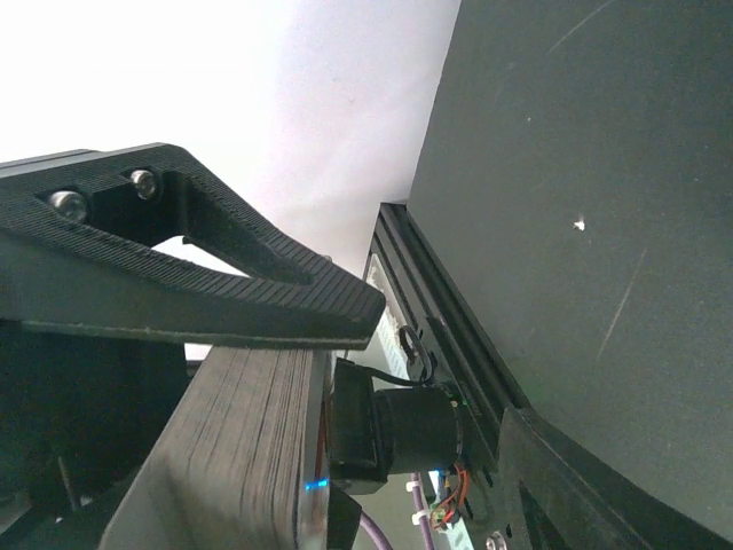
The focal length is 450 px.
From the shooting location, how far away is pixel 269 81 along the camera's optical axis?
46.9 cm

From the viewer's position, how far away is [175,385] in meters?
0.144

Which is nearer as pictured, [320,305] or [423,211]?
[320,305]

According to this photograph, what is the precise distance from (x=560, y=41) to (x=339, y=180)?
1.055 ft

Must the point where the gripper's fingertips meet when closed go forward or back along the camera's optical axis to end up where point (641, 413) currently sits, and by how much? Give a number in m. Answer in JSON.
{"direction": "forward", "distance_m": 0.108}

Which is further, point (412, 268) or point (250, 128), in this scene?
point (250, 128)

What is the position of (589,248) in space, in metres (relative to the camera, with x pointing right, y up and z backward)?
(0.122, 0.015, -0.240)

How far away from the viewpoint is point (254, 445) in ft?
0.203

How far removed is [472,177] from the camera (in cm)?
36.5

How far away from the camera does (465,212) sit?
37.3cm

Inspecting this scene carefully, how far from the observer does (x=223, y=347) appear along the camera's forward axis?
0.262 ft

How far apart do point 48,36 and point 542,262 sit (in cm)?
47.0

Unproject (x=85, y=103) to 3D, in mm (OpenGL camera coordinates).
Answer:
(-278, 173, -445)

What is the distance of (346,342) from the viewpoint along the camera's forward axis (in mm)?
83

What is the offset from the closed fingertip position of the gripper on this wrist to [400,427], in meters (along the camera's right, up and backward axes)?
(0.024, -0.074, -0.221)

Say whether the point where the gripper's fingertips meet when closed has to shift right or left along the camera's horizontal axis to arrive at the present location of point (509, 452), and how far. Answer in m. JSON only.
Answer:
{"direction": "right", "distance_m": 0.027}

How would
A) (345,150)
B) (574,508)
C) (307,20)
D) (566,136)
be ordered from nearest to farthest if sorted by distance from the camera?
(574,508) < (566,136) < (307,20) < (345,150)

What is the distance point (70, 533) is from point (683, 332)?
216 millimetres

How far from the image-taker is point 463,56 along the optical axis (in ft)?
1.270

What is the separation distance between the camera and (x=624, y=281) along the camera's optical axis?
21.7cm

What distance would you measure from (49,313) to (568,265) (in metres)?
0.248

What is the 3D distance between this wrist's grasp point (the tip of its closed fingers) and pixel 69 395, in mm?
73

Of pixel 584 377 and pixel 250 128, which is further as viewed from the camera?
pixel 250 128

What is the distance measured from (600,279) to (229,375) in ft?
0.705

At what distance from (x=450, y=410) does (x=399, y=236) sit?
0.229 meters

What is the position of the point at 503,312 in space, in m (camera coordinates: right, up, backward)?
(0.099, -0.025, -0.315)

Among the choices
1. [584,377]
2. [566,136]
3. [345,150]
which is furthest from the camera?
[345,150]
